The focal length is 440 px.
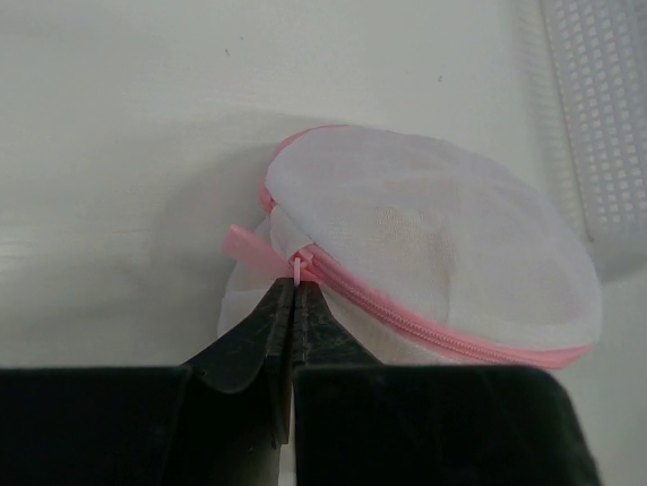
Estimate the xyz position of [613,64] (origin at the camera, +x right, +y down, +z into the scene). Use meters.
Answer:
(0.262, -0.161, 0.400)

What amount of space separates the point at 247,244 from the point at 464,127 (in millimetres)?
270

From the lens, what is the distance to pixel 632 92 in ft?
1.274

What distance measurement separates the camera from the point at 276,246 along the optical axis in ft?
0.496

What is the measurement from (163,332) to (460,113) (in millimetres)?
285

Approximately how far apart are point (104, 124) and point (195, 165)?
47mm

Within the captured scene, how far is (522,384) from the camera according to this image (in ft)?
0.109

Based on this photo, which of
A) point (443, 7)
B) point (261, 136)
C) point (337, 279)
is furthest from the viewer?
point (443, 7)

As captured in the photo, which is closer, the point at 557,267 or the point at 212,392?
the point at 212,392

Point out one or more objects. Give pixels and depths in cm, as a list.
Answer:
- basket (617, 87): 40.1 cm
- zipper (423, 331): 14.7 cm

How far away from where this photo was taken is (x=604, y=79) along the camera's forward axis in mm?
411

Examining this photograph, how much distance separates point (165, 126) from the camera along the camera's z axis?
0.226 metres

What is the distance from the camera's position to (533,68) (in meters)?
0.435

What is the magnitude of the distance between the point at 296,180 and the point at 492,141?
28.0 centimetres

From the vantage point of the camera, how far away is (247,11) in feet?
0.850

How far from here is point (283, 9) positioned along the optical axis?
274 millimetres

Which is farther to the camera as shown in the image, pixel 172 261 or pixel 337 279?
pixel 172 261

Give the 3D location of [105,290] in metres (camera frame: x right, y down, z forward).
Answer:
(-0.101, 0.022, 0.203)
